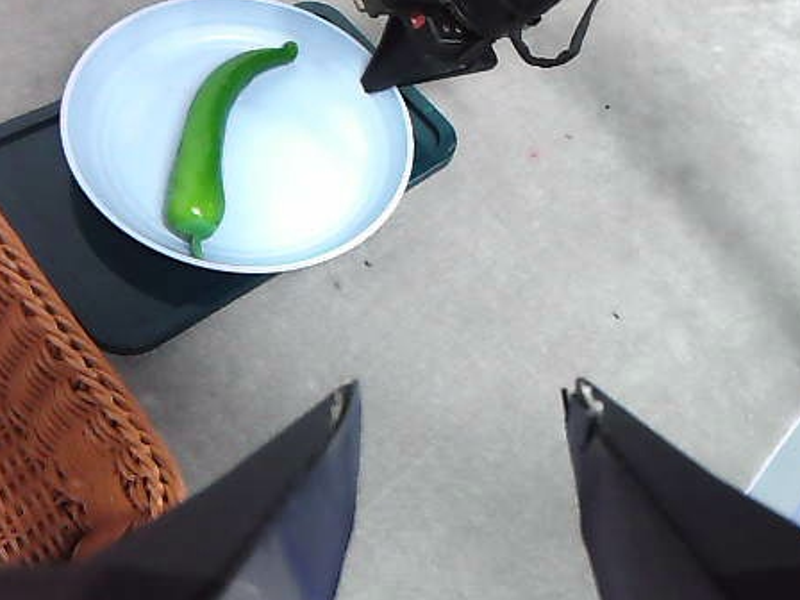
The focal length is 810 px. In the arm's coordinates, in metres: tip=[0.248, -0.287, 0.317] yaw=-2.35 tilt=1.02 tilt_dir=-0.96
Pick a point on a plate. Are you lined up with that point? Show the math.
Plate: pixel (316, 149)
Going straight down, the gripper lands: below the image
Offset right in the image ≈ -0.023 m
Offset up in the image ≈ 0.305 m
Image right, in the arm's axes = (cos(yaw), sin(yaw)) = (cos(-2.35), sin(-2.35)) = (-0.703, -0.711)
Image up, in the arm's axes = (-sin(yaw), cos(yaw)) = (0.711, -0.703)
Move = offset right * image right + offset up * image up = -0.023 * (-0.703, -0.711) + 0.305 * (0.711, -0.703) = (0.233, -0.198) m
New position = tip + move = (0.248, -0.287) + (0.233, -0.198) = (0.481, -0.485) m
Distance to move = sqrt(0.233^2 + (-0.198)^2) = 0.306 m
Lined up (within 0.02 m)? 0.306 >= 0.02, so no
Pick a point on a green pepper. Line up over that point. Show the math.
Green pepper: pixel (193, 206)
Going straight down, the gripper lands: below the image
Offset right in the image ≈ -0.085 m
Offset up in the image ≈ 0.227 m
Image right, in the arm's axes = (cos(yaw), sin(yaw)) = (cos(-2.35), sin(-2.35)) = (-0.703, -0.711)
Image up, in the arm's axes = (-sin(yaw), cos(yaw)) = (0.711, -0.703)
Move = offset right * image right + offset up * image up = -0.085 * (-0.703, -0.711) + 0.227 * (0.711, -0.703) = (0.221, -0.099) m
New position = tip + move = (0.248, -0.287) + (0.221, -0.099) = (0.469, -0.386) m
Distance to move = sqrt(0.221^2 + (-0.099)^2) = 0.242 m
Lined up to begin with (within 0.02 m)? 0.242 >= 0.02, so no
